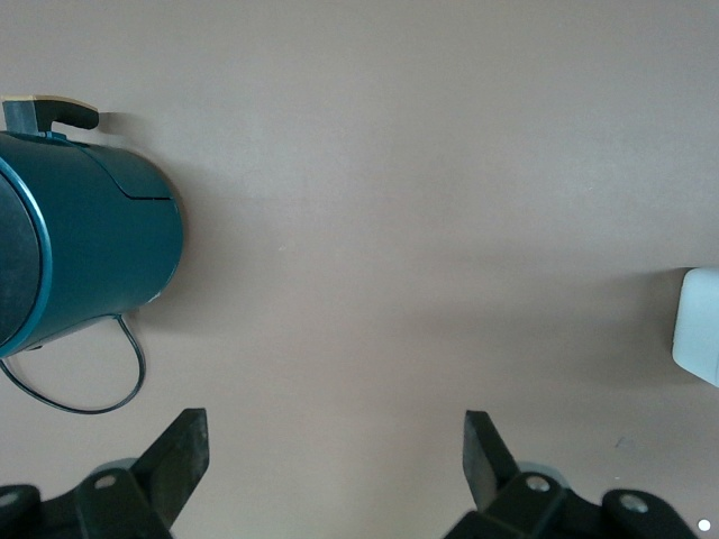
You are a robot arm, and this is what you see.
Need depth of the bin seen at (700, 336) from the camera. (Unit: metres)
Somewhere near 0.557 metres.

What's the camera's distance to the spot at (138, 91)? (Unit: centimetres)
It's roughly 58.7 centimetres from the lens.

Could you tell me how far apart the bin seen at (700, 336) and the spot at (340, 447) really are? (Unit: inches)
20.2 inches

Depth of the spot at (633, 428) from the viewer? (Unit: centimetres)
The camera is 63.4 centimetres from the spot at (633, 428).

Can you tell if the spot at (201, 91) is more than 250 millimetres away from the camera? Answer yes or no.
Yes.

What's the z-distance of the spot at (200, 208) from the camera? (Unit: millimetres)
Approximately 608 millimetres.

